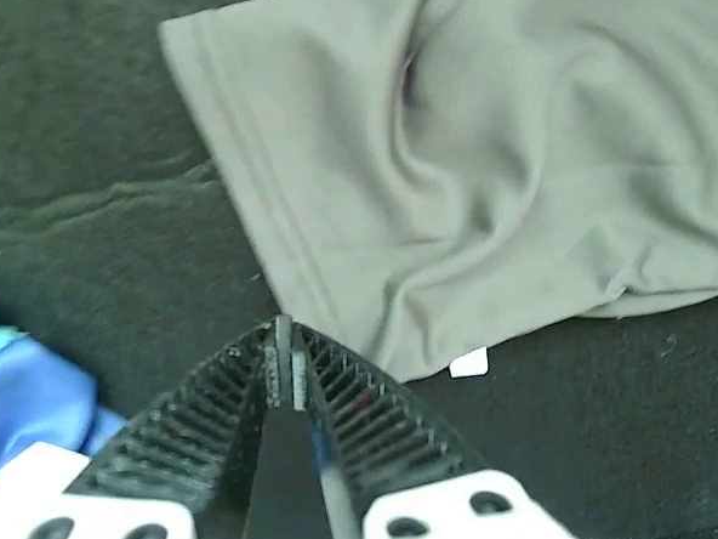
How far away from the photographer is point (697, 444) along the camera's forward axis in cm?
26.3

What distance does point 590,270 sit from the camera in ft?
0.753

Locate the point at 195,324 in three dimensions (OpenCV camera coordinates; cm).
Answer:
(-6.9, 2.3, 23.1)

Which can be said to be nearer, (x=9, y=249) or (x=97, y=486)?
(x=97, y=486)

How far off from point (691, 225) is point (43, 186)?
0.252m

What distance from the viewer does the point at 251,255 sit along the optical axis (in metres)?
0.220

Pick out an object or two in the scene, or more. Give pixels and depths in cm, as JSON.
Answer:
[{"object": "small white tag", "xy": [471, 364], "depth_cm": 24.3}, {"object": "blue cloth", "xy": [11, 398], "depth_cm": 22.1}]

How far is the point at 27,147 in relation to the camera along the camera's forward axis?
0.197 metres

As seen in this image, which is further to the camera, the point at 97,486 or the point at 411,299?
the point at 411,299

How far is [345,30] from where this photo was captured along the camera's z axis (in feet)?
0.626

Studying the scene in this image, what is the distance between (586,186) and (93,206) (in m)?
0.193

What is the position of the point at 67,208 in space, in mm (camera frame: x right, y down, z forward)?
(-111, -23, 206)

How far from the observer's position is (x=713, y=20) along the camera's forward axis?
0.204 m

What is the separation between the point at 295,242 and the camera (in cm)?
21.7

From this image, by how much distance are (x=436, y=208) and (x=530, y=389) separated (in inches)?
3.66

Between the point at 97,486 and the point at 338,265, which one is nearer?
the point at 97,486

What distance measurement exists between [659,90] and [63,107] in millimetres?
219

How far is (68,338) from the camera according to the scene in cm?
23.2
